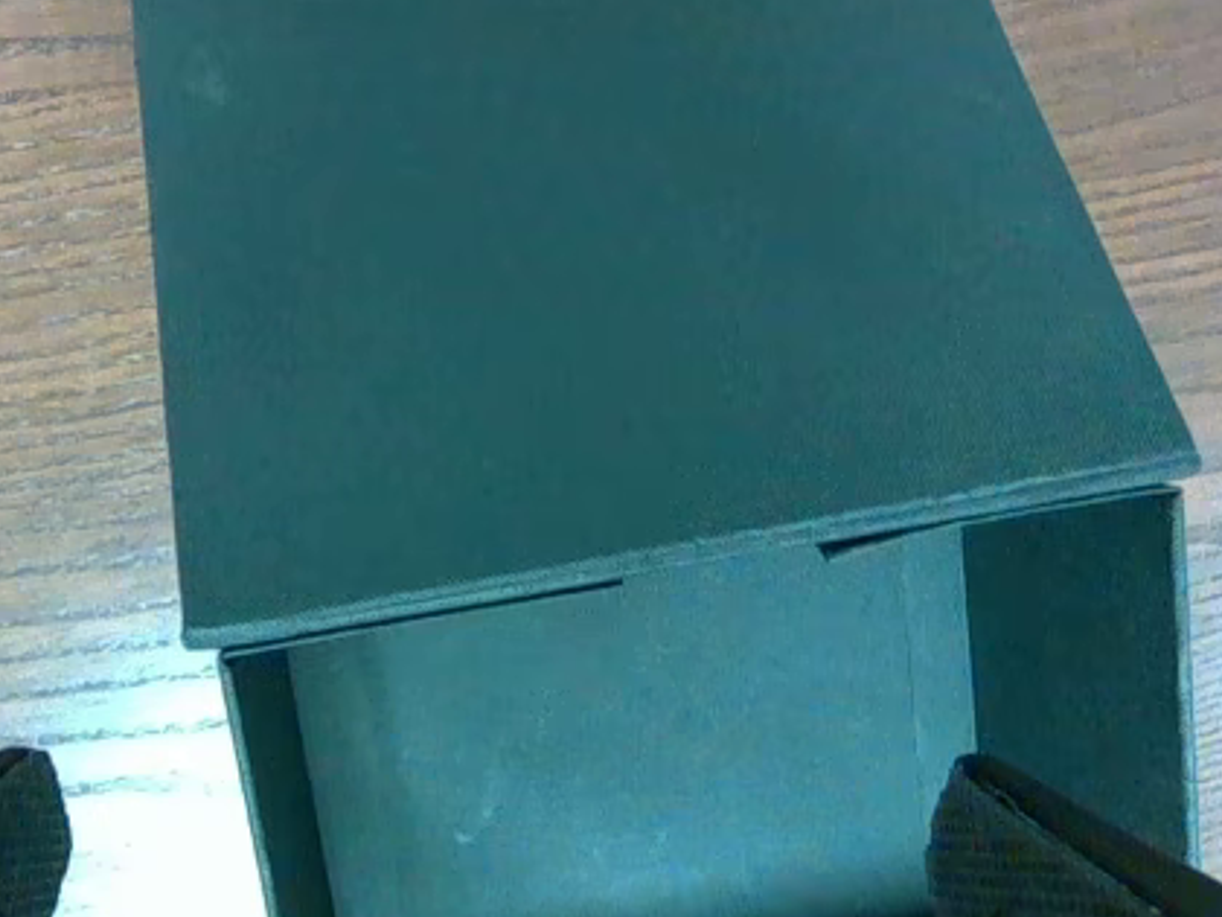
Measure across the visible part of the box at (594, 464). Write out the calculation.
True span: about 19.8 cm
Edges: (176, 464), (1194, 464)
Apparent span = 1194 - 176 = 1018 px
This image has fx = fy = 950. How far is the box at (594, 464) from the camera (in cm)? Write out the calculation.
Depth = focal length * true span / apparent span = 950 * 19.8 / 1018 = 18.5 cm
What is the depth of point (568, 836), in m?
0.270
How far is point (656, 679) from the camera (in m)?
0.267
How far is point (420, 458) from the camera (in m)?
0.179
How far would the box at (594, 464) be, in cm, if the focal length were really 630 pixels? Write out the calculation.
Depth = focal length * true span / apparent span = 630 * 19.8 / 1018 = 12.3 cm
